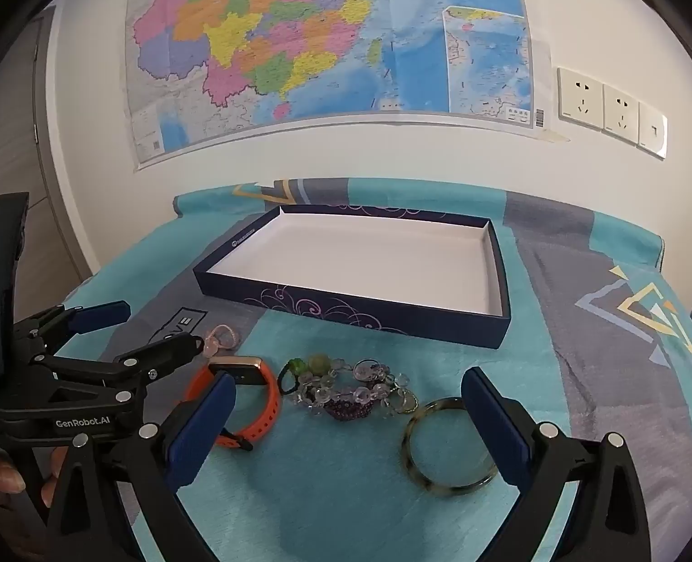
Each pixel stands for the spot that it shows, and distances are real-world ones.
the point at (514, 280) distance from the point at (418, 387): 168 mm
camera depth of the point at (514, 280): 250 mm
the point at (561, 206) vs the point at (156, 256) farther: The point at (156, 256)
the point at (418, 387) or the point at (409, 446) nearer camera: The point at (409, 446)
depth reading for the point at (298, 199): 473 mm
sensor-to-point at (392, 332) distance: 210 mm
the point at (561, 206) → the point at (409, 446) length: 424 mm
3D dist the point at (156, 256) to the point at (298, 199): 266 mm
